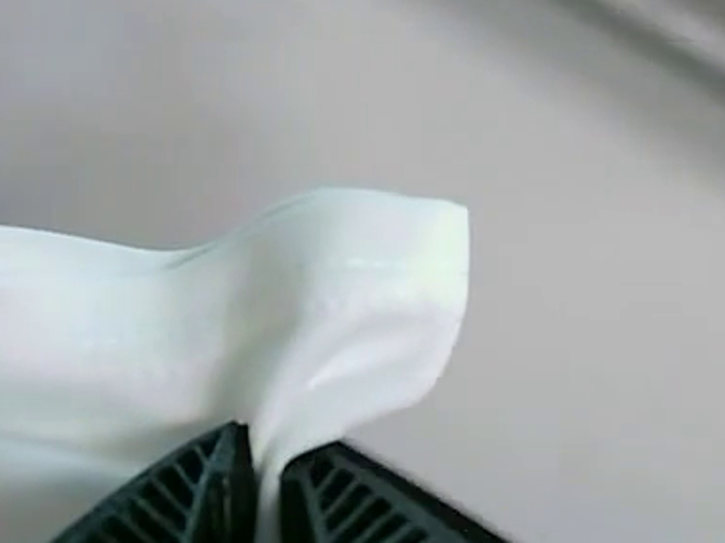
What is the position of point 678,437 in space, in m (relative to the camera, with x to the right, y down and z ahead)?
(0.153, 0.081, 0.419)

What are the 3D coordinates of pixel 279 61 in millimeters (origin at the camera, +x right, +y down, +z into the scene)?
(-36, -91, 380)

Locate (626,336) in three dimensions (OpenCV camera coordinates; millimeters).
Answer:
(123, 31, 406)

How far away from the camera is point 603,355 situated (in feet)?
1.342

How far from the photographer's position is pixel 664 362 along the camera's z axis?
40.8 centimetres

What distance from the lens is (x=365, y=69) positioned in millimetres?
379

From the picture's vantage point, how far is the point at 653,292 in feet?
1.312

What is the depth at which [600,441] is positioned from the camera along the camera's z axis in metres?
0.420

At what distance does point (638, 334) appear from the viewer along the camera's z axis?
405 mm

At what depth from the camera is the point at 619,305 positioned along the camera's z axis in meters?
0.402

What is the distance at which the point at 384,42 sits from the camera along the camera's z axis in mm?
375

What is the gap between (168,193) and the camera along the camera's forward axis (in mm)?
391
